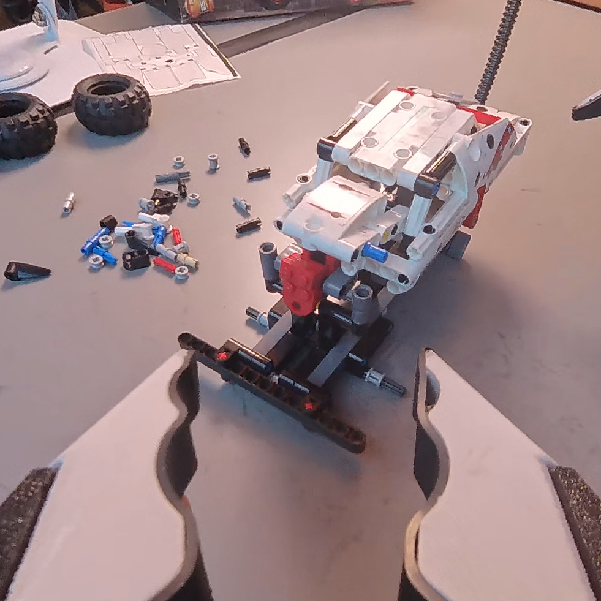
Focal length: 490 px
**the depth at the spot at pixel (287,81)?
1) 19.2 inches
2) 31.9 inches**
1) 19.2 inches

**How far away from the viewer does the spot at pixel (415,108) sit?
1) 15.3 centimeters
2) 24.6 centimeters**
2) 24.6 centimeters

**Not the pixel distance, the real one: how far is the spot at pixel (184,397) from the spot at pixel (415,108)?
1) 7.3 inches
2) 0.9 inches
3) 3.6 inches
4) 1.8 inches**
1) 7.3 inches

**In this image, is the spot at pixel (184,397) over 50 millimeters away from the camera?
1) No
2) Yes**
2) Yes

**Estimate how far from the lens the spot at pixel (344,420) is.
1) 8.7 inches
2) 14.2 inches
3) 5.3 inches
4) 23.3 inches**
1) 8.7 inches

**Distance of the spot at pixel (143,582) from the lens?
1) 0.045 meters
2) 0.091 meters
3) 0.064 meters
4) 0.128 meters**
3) 0.064 meters

